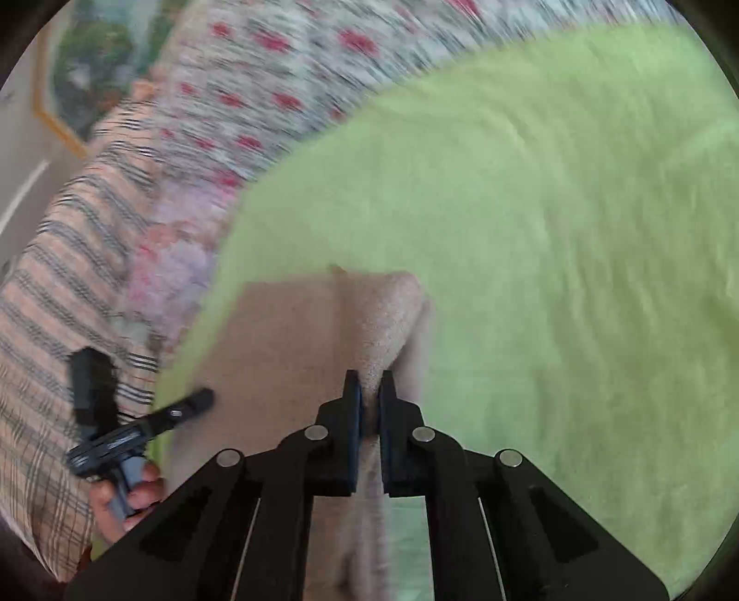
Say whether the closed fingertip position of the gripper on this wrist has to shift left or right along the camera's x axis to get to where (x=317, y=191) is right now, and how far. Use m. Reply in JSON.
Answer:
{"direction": "left", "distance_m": 0.063}

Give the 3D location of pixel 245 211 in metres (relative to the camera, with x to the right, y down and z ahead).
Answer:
(-0.228, -0.178, 0.481)

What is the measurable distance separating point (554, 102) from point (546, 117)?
22mm

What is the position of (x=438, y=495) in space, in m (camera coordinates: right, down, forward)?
(0.017, 0.045, 0.055)

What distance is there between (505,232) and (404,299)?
0.096 m

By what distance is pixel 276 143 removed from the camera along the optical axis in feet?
1.391

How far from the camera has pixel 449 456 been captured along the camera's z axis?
6.7 centimetres

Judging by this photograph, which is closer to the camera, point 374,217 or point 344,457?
point 344,457

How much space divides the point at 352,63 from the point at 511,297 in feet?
1.167

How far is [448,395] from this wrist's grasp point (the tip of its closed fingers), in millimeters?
49

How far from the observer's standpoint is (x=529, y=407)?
0.118m

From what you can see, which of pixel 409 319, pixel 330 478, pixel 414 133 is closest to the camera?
pixel 330 478

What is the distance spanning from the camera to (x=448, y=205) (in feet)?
0.693

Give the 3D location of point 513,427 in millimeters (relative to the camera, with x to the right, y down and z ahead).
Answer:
(73, 60, 118)

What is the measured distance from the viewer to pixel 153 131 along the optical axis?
0.426 m

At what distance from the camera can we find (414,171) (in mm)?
243

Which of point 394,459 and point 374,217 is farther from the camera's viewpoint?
point 374,217

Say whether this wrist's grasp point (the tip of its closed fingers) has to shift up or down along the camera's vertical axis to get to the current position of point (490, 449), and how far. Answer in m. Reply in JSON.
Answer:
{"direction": "down", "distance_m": 0.035}

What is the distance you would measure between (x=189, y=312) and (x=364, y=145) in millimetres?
460

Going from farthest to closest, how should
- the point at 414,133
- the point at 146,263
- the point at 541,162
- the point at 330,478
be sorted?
1. the point at 146,263
2. the point at 414,133
3. the point at 541,162
4. the point at 330,478

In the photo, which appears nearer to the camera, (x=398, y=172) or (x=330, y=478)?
(x=330, y=478)

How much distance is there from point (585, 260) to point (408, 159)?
0.190m

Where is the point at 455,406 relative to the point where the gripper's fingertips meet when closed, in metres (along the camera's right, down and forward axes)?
(0.047, 0.018, 0.012)

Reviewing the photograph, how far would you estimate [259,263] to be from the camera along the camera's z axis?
1.236 feet

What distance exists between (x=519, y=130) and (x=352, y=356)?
22.5 cm

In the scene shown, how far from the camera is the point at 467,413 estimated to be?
0.447 ft

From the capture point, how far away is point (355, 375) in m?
0.117
